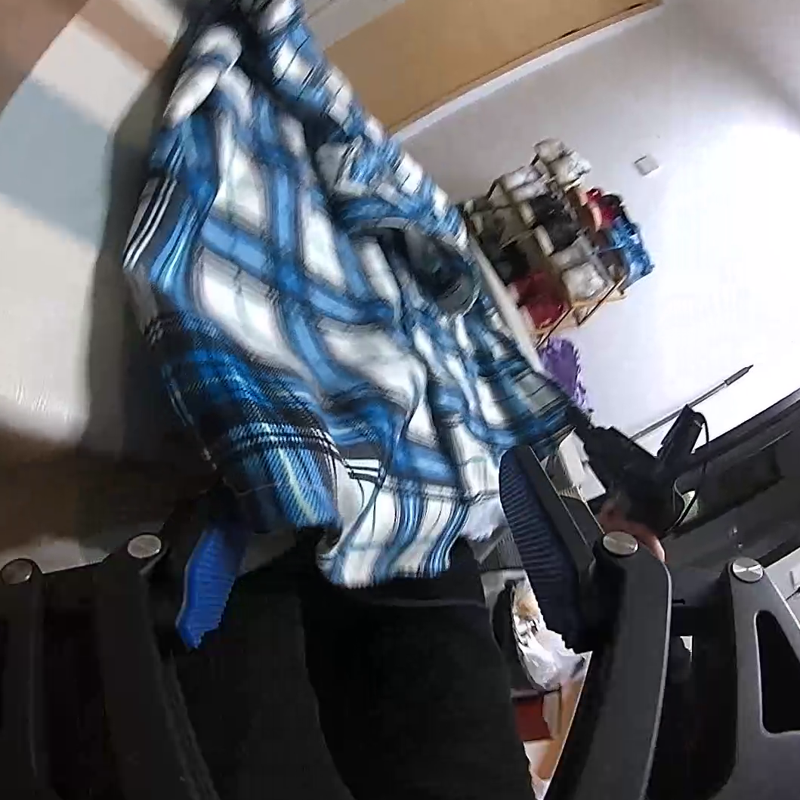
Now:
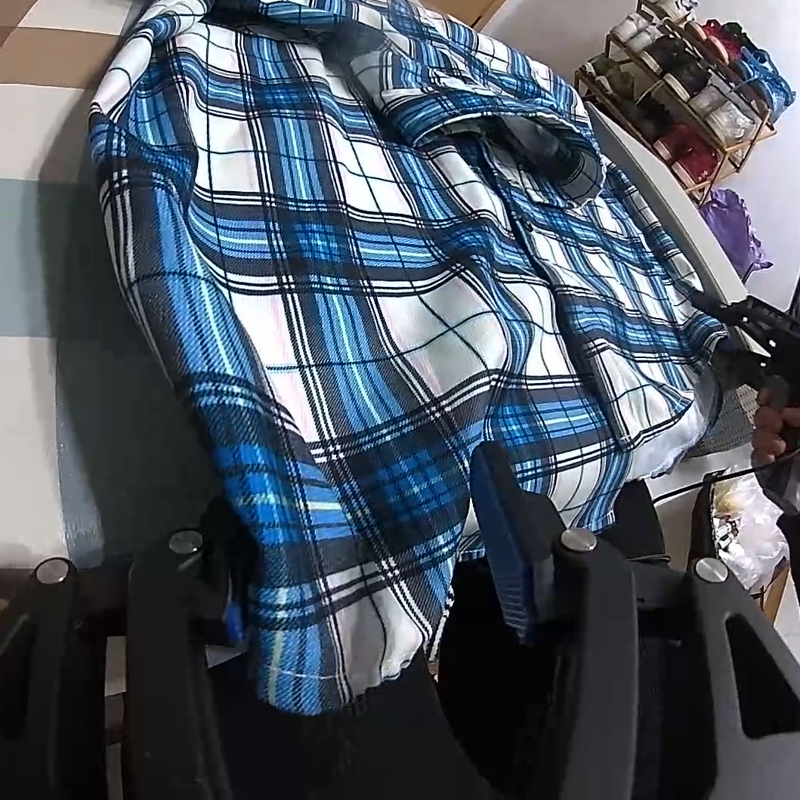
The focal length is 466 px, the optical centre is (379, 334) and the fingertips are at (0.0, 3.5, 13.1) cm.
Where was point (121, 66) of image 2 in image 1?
[196, 83]
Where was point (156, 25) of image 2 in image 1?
[221, 59]
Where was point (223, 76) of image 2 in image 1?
[244, 121]
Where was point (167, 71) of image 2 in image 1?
[215, 100]
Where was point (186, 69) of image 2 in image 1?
[227, 104]
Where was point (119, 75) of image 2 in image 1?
[193, 90]
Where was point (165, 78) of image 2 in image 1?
[213, 106]
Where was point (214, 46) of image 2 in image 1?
[241, 92]
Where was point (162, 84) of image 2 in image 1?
[209, 109]
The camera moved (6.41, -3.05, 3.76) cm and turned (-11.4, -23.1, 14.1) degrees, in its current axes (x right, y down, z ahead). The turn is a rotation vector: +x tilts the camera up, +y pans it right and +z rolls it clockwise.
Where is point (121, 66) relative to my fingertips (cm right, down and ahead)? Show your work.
In image 1: (196, 83)
Lens distortion: too large to triangulate
Depth by eye: about 14.8 cm
Right of the camera: about -10.8 cm
Down from the camera: about -11.2 cm
Offset = (right, down, depth) - fingertips = (-10.8, -11.2, 14.8) - (0.0, 3.5, 13.1) = (-10.8, -14.7, 1.7) cm
If I closed now, would that point be between the fingertips? no
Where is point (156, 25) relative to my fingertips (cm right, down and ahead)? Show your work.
In image 1: (221, 59)
Lens distortion: too large to triangulate
Depth by eye: about 17.7 cm
Right of the camera: about -11.3 cm
Down from the camera: about -15.6 cm
Offset = (right, down, depth) - fingertips = (-11.3, -15.6, 17.7) - (0.0, 3.5, 13.1) = (-11.3, -19.1, 4.6) cm
If I closed now, would that point be between the fingertips? no
